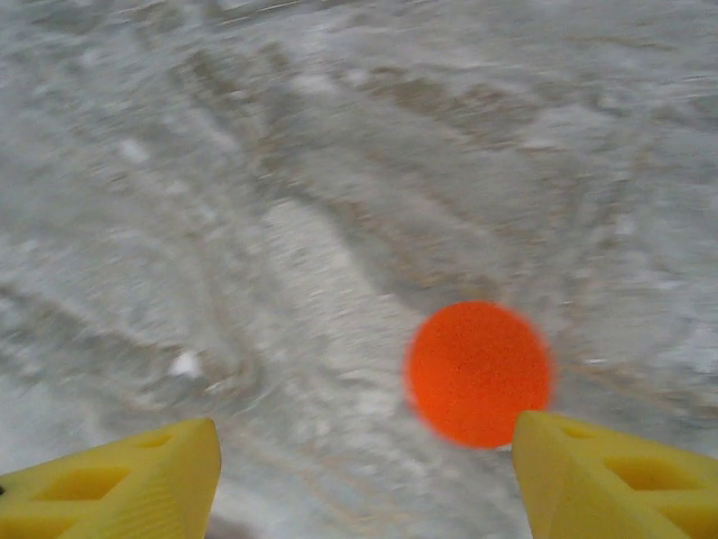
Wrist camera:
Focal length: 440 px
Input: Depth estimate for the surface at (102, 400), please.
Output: 12.0 in.
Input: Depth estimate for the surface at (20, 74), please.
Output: 15.6 in.
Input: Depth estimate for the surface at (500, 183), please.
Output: 10.8 in.
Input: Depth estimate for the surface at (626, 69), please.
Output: 10.8 in.
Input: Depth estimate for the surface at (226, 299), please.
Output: 11.8 in.
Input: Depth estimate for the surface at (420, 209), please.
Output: 11.2 in.
